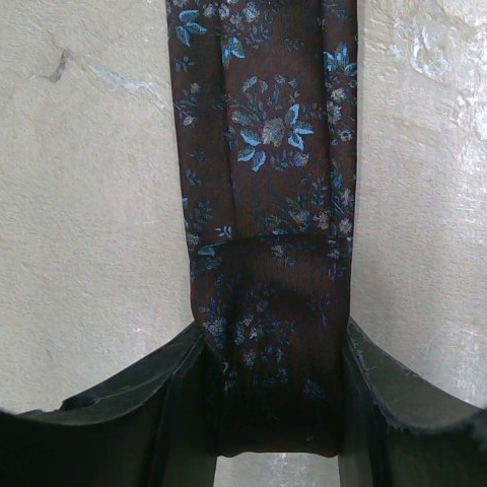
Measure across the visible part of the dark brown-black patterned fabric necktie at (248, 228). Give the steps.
Physical size: about 5.7 cm
Opposite edges: (186, 228), (352, 228)
Size in the image = 352 - 186 = 166 px
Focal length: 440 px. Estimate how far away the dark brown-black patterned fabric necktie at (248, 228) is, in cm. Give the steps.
Distance from the camera = focal length * physical size / size in the image = 440 * 5.7 / 166 = 15.1 cm
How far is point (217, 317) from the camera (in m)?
0.123
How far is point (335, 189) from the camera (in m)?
0.149
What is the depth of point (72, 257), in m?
0.159
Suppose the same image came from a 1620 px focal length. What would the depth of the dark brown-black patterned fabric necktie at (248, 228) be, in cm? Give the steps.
Distance from the camera = focal length * physical size / size in the image = 1620 * 5.7 / 166 = 55.6 cm
